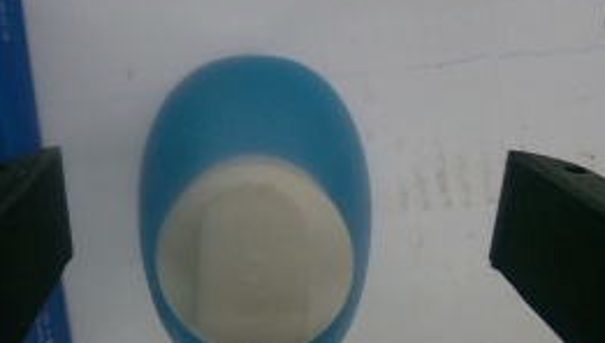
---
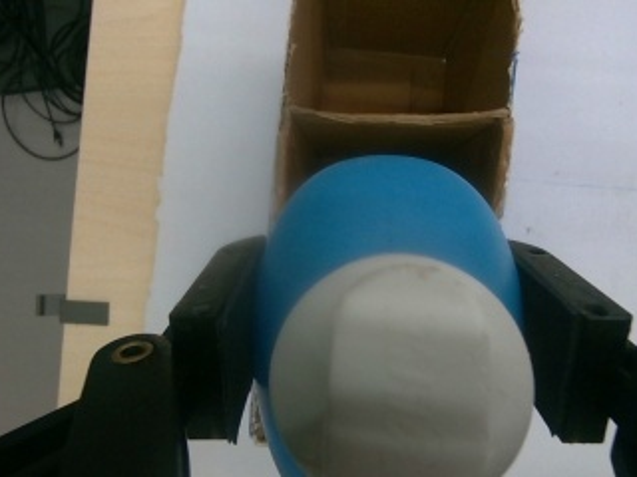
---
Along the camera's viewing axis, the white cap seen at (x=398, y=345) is 59 mm out.
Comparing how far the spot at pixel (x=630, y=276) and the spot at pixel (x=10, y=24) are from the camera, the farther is the spot at pixel (x=10, y=24).
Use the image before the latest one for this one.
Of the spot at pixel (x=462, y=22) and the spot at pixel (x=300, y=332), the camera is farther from the spot at pixel (x=462, y=22).
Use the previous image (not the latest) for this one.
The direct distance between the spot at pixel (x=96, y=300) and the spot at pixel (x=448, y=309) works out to 210 mm.
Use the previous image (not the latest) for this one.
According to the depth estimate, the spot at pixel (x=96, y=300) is 291 mm from the camera.
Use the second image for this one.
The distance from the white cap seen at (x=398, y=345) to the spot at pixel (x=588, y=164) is 360 mm.
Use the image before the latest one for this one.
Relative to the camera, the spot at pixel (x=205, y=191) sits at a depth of 101 mm.
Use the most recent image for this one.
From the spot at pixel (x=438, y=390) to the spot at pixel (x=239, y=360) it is 38 mm.
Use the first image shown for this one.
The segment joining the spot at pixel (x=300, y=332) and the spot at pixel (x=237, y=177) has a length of 34 mm.
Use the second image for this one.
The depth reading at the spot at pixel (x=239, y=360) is 79 mm.
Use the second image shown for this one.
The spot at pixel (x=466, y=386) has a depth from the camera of 57 mm.
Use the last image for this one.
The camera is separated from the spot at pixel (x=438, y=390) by 57 mm.
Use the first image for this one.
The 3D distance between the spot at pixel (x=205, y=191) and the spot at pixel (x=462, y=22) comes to 232 mm.
